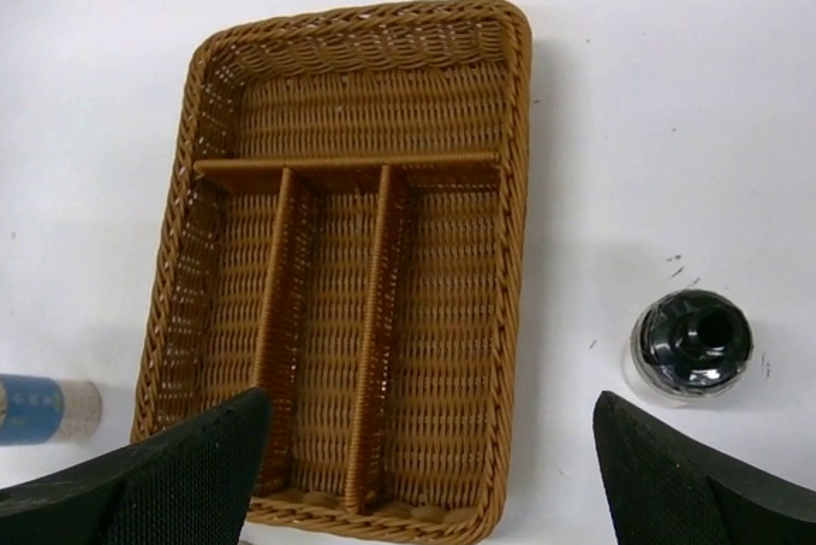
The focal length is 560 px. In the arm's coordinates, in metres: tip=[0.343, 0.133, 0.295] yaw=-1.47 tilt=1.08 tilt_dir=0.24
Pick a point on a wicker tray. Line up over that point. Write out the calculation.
Wicker tray: pixel (340, 273)
Going straight down, the gripper lands at: (542, 424)
Offset right in the image ≈ -0.162 m
Offset up in the image ≈ 0.124 m
Image right, in the arm's axes = (cos(yaw), sin(yaw)) = (cos(-1.47), sin(-1.47)) = (0.101, -0.995)
Image up, in the arm's axes = (-sin(yaw), cos(yaw)) = (0.995, 0.101)
Move = offset right · image right + offset up · image up = -0.162 · (0.101, -0.995) + 0.124 · (0.995, 0.101) = (0.107, 0.174) m
Target = tip + move = (0.343, 0.133) + (0.107, 0.174) = (0.450, 0.307) m
Length of the move = √(0.107² + 0.174²) = 0.204 m
Lined up already (within 0.02 m)? 0.204 ≥ 0.02, so no
